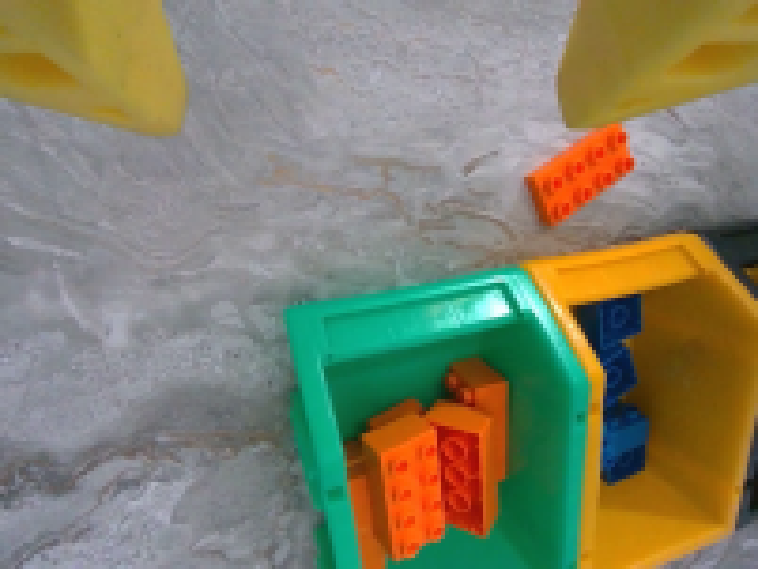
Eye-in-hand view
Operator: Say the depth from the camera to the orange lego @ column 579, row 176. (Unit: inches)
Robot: 9.9 in
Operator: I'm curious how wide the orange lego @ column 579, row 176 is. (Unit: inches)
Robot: 1.3 in
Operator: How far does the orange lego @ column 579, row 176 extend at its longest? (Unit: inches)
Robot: 2.5 in
